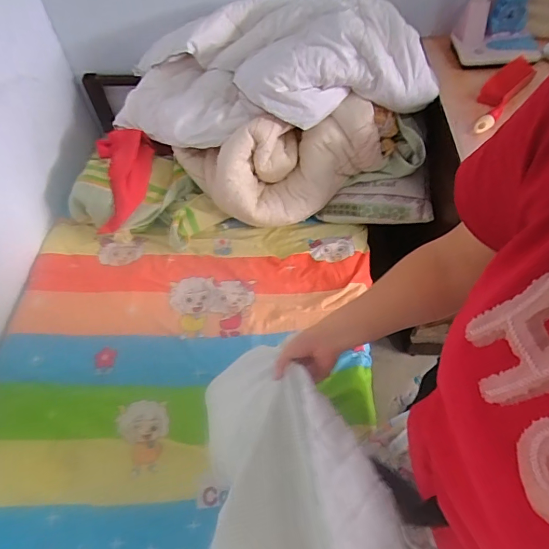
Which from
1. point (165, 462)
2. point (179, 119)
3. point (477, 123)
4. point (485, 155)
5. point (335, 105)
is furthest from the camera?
point (179, 119)

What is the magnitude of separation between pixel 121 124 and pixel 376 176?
87.7cm

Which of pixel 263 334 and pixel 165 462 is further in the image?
pixel 263 334

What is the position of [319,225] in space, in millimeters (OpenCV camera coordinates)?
(139, -151, 1280)

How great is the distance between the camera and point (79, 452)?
0.896 meters

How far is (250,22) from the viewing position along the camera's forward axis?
1202mm

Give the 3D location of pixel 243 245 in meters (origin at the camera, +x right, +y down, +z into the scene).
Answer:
(-0.096, -0.088, 1.259)

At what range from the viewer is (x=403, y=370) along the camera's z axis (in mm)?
1506

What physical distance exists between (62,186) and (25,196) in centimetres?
13.8

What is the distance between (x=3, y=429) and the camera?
0.922 meters

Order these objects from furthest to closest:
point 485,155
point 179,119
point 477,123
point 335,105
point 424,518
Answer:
point 179,119, point 335,105, point 477,123, point 424,518, point 485,155

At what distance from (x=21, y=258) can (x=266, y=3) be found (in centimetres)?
106.0

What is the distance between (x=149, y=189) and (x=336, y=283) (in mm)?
649

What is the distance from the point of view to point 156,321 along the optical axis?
109.3 centimetres

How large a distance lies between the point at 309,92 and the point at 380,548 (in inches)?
39.02

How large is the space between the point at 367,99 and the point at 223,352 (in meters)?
0.759

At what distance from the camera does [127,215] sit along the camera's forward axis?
1290mm

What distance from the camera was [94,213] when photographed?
1231 millimetres

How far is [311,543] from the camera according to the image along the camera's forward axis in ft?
1.638

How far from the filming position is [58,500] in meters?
0.833

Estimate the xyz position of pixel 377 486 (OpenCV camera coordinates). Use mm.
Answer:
(127, 262, 508)

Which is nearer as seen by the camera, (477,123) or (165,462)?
(165,462)

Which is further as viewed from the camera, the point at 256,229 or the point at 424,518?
the point at 256,229
